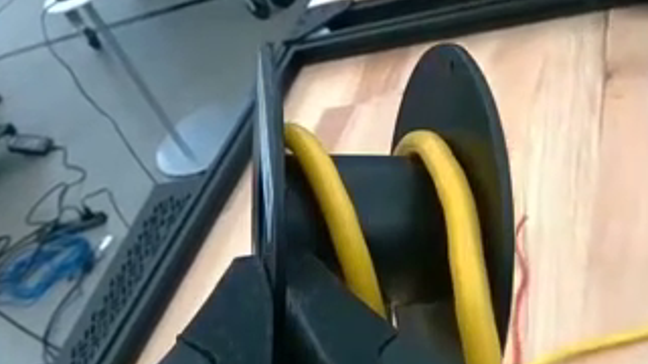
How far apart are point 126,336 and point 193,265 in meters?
0.08

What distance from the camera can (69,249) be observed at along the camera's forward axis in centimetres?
198.4

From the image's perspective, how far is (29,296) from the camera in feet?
6.18

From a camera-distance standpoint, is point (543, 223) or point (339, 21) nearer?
point (543, 223)

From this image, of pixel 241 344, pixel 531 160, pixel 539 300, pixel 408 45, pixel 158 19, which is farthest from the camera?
pixel 158 19

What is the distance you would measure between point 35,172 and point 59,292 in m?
0.84

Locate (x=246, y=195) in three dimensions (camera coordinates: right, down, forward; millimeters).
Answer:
(-66, 11, 536)

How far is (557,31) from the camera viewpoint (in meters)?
0.53

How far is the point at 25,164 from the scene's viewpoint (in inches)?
102.79

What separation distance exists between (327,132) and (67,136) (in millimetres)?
2352

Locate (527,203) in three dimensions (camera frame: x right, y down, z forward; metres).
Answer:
(0.118, 0.012, 0.416)

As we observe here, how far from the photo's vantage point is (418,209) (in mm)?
131

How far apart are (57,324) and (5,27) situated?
124.01 inches

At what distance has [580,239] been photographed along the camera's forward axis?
0.39 metres

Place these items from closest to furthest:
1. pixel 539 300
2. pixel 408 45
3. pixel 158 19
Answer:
pixel 539 300
pixel 408 45
pixel 158 19

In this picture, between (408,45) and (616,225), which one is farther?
(408,45)

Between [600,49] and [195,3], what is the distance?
2938 mm

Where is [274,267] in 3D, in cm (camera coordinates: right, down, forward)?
(-0.7, 1.2, 9.3)

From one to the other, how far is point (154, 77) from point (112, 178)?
0.67 m

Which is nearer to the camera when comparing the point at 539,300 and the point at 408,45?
the point at 539,300

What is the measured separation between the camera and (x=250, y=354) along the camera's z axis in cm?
6.8

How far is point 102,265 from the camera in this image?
1.85 meters

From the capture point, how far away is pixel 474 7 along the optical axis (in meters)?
0.57
